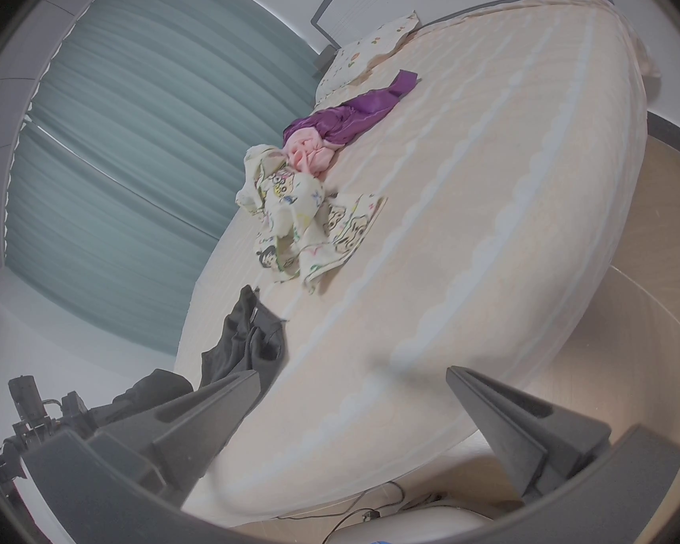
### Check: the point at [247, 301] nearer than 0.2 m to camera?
no

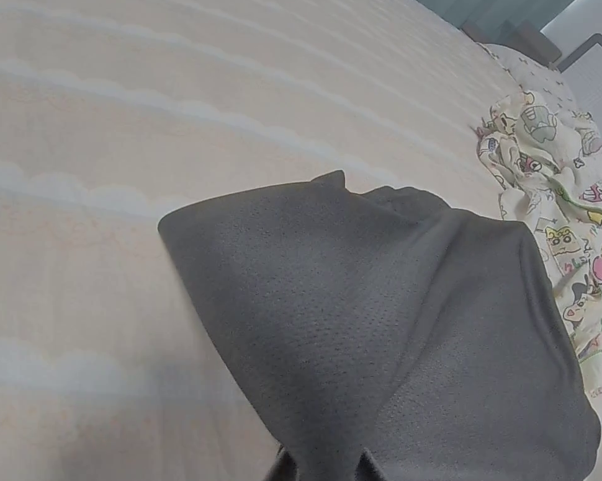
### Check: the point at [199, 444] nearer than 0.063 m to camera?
no

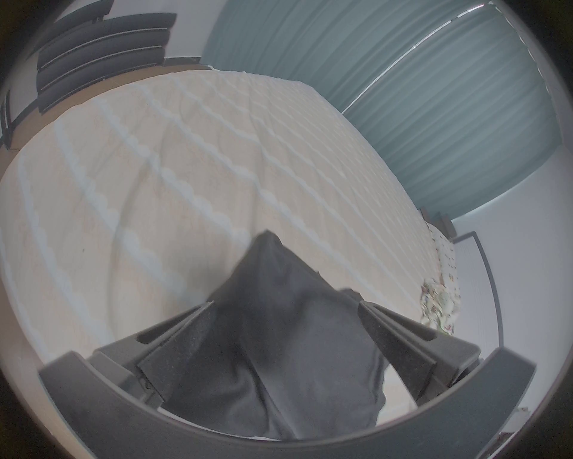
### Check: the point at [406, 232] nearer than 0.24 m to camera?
no

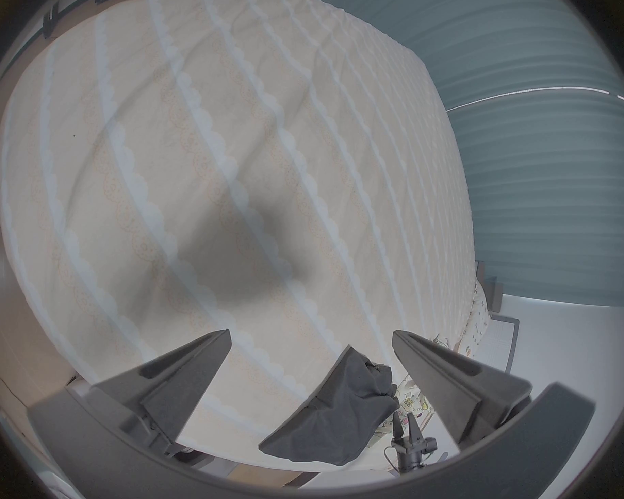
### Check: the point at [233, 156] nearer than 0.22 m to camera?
yes

